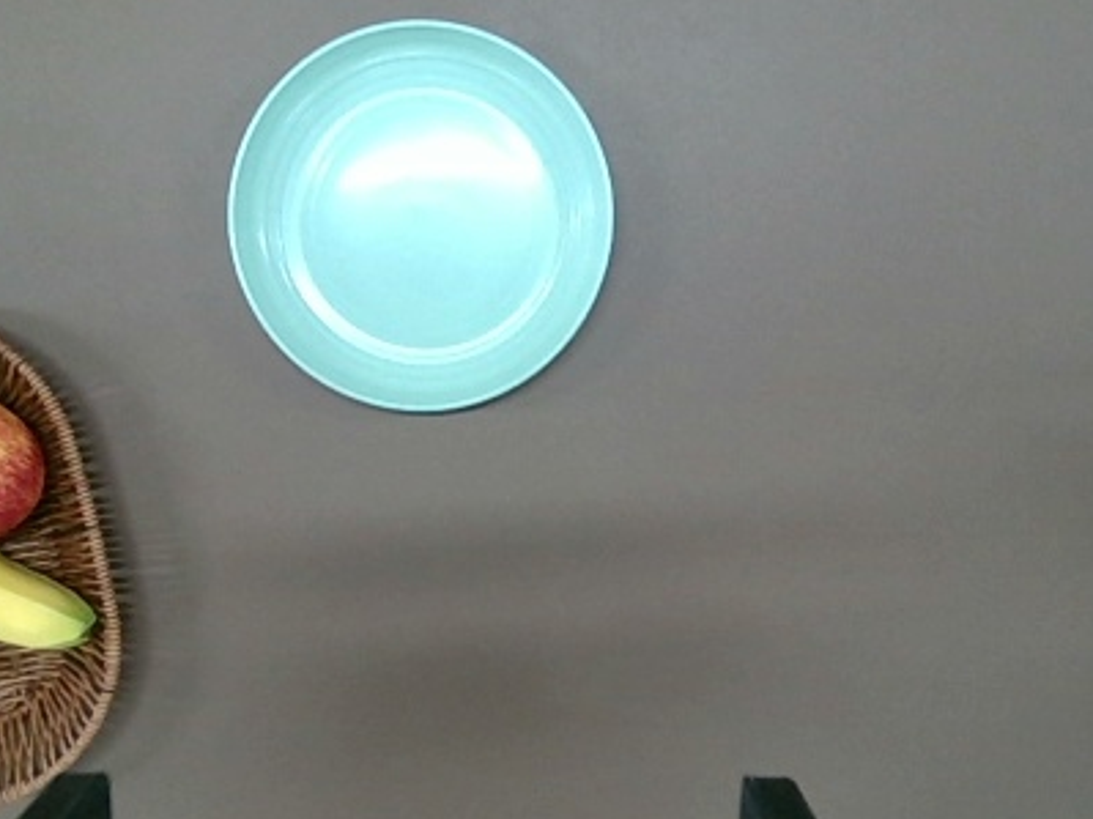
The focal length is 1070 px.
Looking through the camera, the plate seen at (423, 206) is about 22 in away.
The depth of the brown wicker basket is 23 in.
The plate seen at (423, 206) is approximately 8 in in width.
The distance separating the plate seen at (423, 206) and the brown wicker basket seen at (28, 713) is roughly 14 in.
